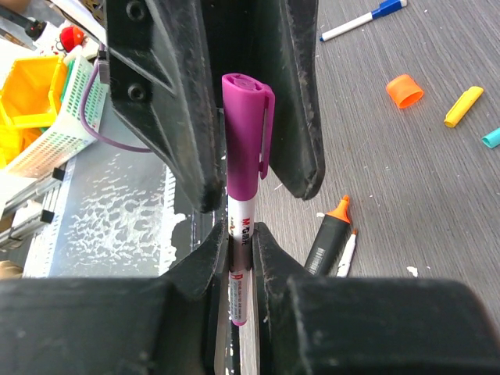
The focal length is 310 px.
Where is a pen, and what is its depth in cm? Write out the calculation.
Position in the image: (326, 246)
Opposite edges: (319, 230), (343, 240)
Size in the image = sqrt((343 - 319)**2 + (240 - 230)**2) = 26 px
Physical size ~ 2.5 cm
Depth = focal length * physical size / size in the image = 310 * 2.5 / 26 = 29.8 cm
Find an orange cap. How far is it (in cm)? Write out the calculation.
Position in the image: (403, 90)
Opposite edges: (394, 79), (413, 103)
Size in the image = sqrt((413 - 394)**2 + (103 - 79)**2) = 31 px
Physical size ~ 3.3 cm
Depth = focal length * physical size / size in the image = 310 * 3.3 / 31 = 33.0 cm
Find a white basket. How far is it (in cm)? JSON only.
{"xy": [66, 137], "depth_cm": 68.3}
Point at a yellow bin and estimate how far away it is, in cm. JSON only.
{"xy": [30, 95], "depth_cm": 74.8}
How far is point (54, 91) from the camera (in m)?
0.674
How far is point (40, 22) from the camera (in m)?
1.205
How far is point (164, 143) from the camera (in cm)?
11.3
